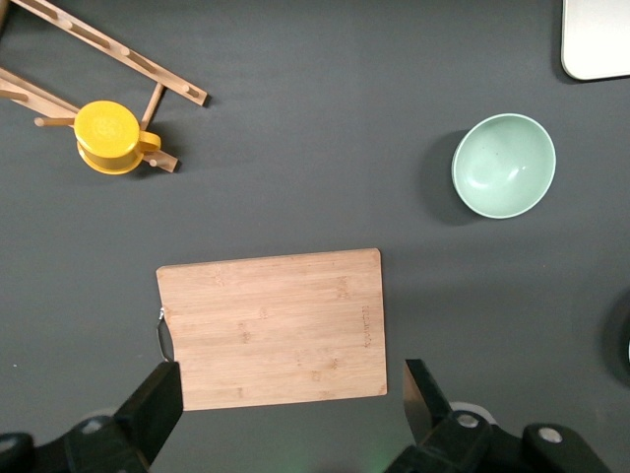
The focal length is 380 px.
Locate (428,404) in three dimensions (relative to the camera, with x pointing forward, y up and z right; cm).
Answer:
(11.6, -5.0, 3.4)

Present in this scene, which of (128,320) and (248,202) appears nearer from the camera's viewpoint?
(248,202)

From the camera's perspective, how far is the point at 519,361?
0.616 meters

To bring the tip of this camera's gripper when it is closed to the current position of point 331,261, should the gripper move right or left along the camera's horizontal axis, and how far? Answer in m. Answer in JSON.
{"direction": "right", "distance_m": 0.030}

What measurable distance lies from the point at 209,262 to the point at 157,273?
0.258 feet

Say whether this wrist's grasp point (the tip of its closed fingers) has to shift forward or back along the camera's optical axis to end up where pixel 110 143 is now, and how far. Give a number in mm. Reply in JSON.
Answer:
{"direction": "forward", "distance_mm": 277}

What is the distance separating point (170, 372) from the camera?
0.459ft

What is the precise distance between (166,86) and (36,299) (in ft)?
1.263

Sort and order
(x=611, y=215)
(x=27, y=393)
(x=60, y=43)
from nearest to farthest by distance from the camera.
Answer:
(x=60, y=43) < (x=611, y=215) < (x=27, y=393)

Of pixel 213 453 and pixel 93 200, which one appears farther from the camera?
pixel 213 453

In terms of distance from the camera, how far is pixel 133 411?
11.5cm

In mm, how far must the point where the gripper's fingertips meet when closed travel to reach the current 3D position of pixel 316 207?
413

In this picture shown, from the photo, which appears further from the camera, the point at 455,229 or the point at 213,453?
the point at 213,453

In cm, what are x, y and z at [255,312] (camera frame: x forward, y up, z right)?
(58.4, -11.0, -9.6)

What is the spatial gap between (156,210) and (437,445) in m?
0.549

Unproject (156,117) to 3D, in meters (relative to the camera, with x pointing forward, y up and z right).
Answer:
(0.534, 0.173, -0.228)

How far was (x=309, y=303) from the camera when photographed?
582mm

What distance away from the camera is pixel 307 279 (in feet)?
1.880

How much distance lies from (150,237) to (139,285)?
0.255ft

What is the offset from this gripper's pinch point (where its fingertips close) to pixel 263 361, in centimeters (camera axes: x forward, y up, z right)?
(43.9, -12.8, -7.6)

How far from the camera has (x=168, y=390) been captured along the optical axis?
0.138 m

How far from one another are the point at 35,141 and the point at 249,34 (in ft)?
1.113

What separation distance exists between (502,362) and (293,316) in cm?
34.8

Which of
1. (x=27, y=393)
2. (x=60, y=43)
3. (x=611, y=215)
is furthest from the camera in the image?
(x=27, y=393)

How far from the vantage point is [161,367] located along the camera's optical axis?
0.143 meters

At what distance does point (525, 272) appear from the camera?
1.921 ft

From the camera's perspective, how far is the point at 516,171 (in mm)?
544
